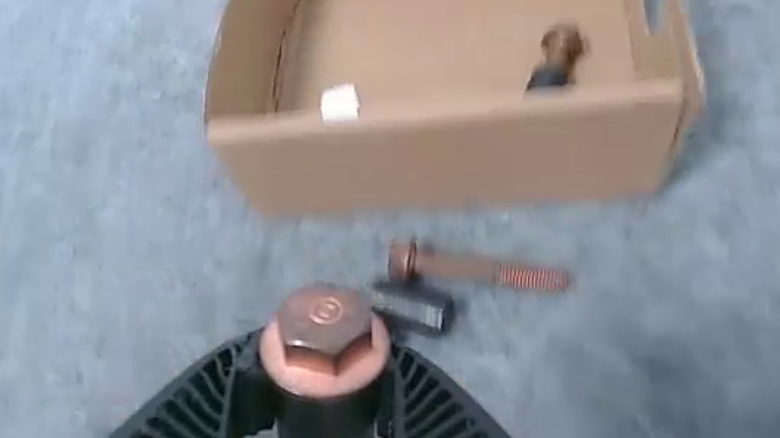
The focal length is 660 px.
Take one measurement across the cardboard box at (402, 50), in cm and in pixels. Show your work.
Actual span ≈ 20.1 cm
Edge pixels: (216, 50), (693, 50)
Span in the image = 693 - 216 = 477 px
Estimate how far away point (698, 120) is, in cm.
30.5
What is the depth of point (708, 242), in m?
0.276
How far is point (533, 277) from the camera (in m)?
0.279
